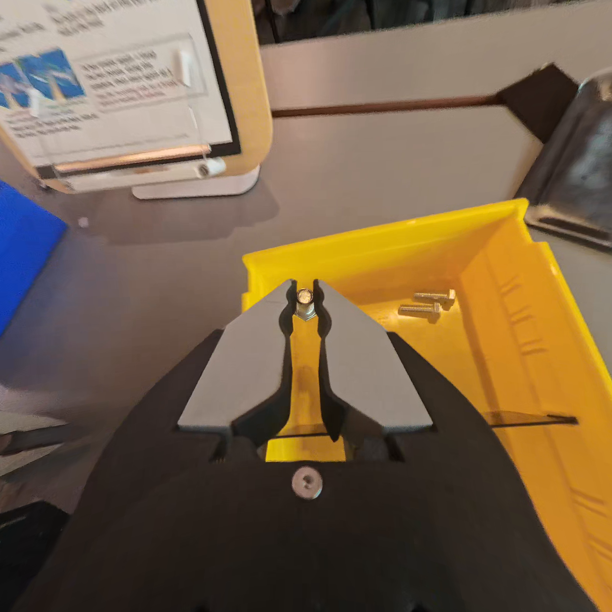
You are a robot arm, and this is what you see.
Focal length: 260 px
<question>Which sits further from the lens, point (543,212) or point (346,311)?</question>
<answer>Point (543,212)</answer>
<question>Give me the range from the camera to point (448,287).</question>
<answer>Roughly 26.6 centimetres</answer>
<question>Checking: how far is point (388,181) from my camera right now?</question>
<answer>Roughly 32.7 centimetres</answer>
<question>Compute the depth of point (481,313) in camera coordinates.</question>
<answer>Roughly 23.6 centimetres</answer>
